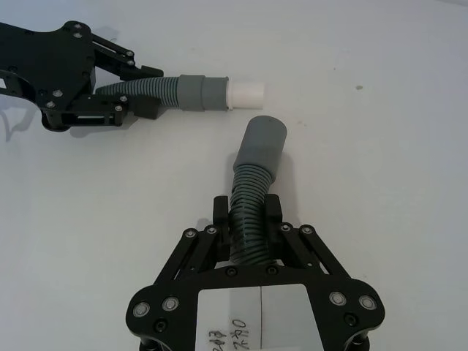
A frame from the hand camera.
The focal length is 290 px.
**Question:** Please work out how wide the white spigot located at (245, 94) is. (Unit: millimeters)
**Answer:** 17 millimeters

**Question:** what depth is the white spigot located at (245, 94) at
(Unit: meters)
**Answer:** 0.195 meters

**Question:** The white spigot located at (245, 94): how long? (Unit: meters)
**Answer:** 0.024 meters

